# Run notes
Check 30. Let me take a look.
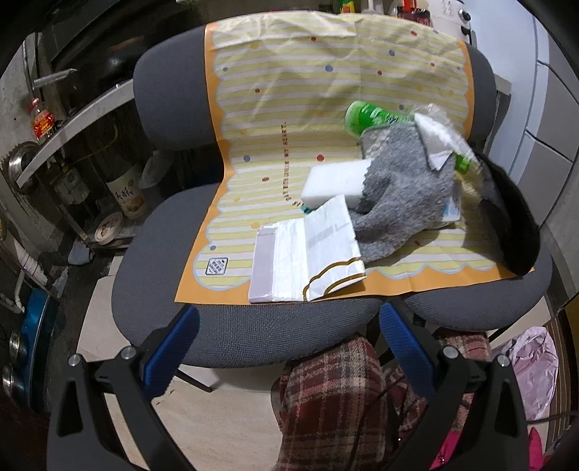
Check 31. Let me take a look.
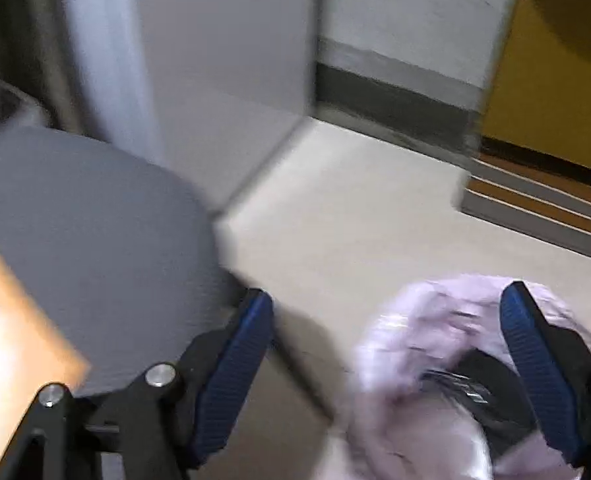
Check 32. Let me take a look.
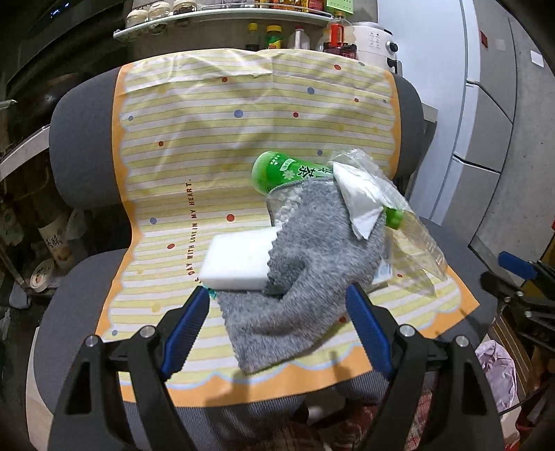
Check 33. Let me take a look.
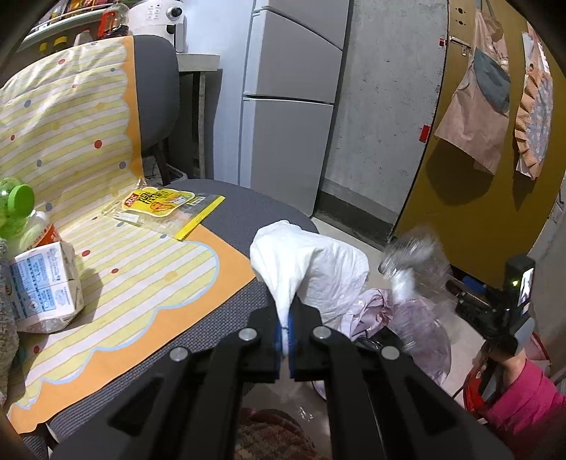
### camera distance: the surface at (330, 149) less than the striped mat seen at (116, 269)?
no

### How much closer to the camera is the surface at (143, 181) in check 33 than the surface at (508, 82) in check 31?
36.6 cm

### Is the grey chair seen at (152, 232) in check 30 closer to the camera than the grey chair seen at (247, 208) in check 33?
no

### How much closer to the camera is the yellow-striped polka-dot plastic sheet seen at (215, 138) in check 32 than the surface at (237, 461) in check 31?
22.7 cm

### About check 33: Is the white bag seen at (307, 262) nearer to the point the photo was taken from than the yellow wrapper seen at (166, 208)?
yes

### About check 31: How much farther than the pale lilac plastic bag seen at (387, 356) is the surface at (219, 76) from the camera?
27.2 cm

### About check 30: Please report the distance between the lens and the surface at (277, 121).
39.3 cm

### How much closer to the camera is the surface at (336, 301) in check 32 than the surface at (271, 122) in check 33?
38.2 cm

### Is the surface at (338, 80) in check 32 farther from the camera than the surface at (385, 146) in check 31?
no

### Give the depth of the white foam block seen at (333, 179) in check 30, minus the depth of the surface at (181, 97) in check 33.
-24.9 cm

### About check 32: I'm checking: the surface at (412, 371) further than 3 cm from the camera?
yes

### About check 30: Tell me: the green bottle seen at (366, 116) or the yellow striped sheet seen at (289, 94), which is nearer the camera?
the green bottle

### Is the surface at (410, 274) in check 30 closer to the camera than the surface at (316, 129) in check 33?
yes

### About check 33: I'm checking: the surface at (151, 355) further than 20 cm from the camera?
no

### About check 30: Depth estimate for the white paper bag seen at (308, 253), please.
26.8 cm

